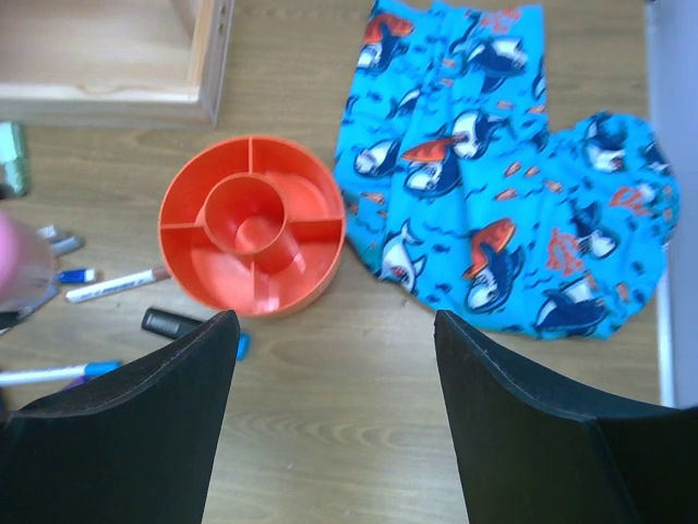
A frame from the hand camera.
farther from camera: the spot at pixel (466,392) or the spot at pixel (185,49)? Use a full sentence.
Of the spot at pixel (466,392) and the spot at pixel (185,49), the one farther from the camera is the spot at pixel (185,49).
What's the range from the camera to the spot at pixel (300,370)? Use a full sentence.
In this image, the depth of the spot at pixel (300,370) is roughly 0.408 m.
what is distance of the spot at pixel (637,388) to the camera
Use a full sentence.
In this image, the depth of the spot at pixel (637,388) is roughly 0.394 m.
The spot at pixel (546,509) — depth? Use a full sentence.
The estimated depth of the spot at pixel (546,509) from the camera is 0.069 m.
